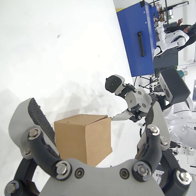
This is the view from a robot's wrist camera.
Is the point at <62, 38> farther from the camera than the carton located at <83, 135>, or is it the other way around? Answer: the point at <62, 38>
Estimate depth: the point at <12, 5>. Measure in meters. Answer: 0.155 m
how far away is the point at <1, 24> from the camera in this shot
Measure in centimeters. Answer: 14.5 cm
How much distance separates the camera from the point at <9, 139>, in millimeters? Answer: 150 mm
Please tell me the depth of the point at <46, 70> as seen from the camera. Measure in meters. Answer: 0.203 m
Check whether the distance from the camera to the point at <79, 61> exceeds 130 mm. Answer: yes
